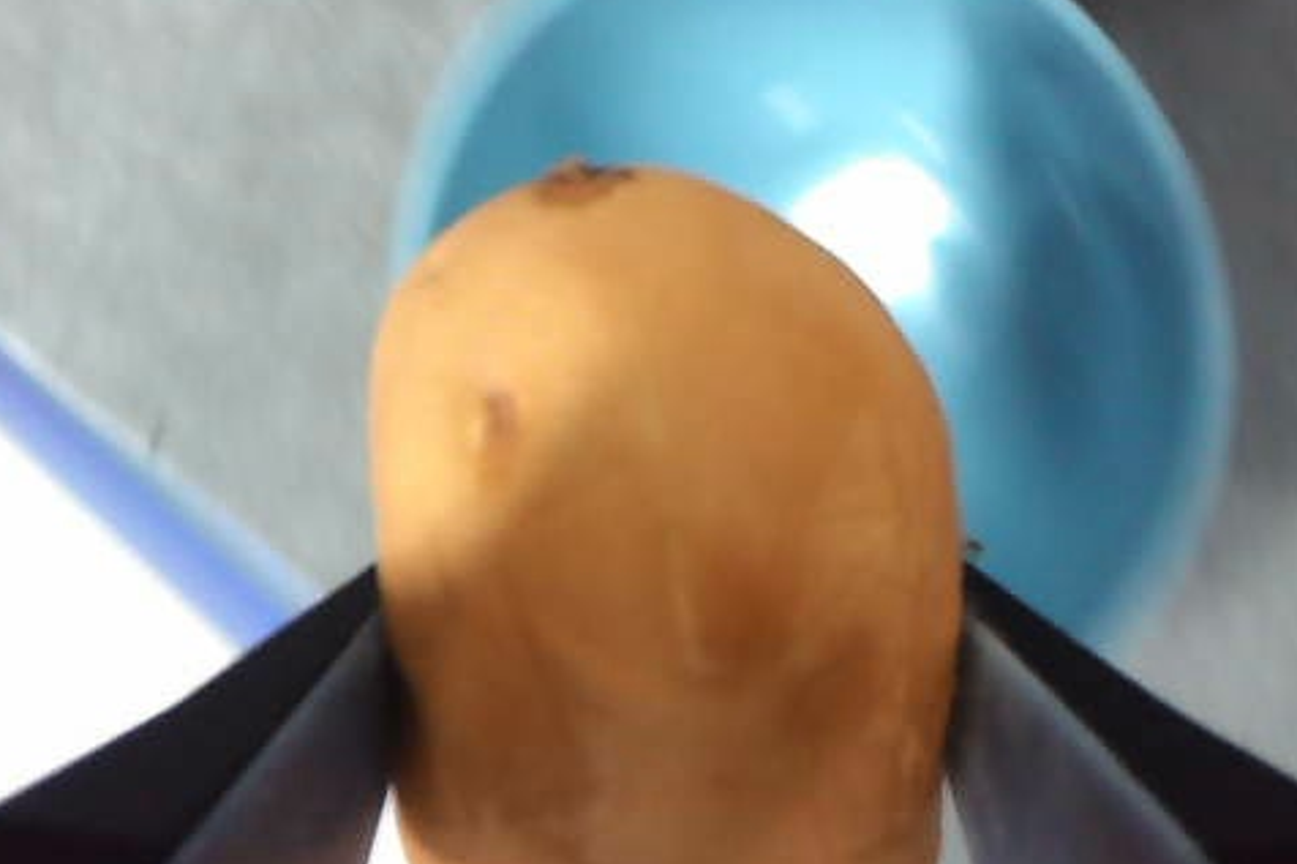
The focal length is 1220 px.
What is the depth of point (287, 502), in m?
0.291
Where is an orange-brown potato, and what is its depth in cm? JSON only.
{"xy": [671, 538], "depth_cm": 9.3}
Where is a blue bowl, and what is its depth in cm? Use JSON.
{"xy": [816, 42], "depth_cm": 20.3}
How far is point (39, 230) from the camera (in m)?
0.315
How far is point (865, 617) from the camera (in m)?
0.098
